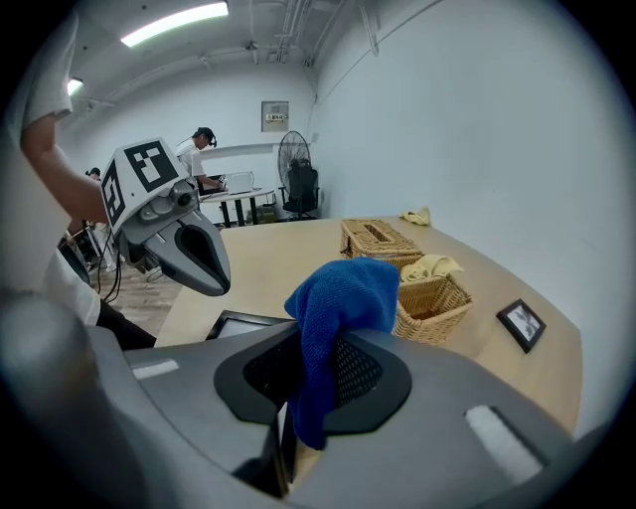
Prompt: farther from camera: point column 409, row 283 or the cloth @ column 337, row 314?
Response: point column 409, row 283

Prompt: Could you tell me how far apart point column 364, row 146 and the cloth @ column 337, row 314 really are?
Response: 141.4 centimetres

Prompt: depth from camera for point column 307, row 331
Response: 8.5 centimetres

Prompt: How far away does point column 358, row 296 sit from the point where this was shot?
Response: 9.8 centimetres

